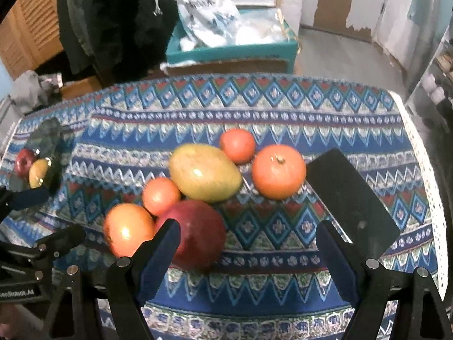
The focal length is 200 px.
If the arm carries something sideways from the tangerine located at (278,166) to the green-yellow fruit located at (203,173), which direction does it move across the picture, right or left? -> Left
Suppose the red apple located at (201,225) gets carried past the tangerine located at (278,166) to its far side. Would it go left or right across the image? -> Right
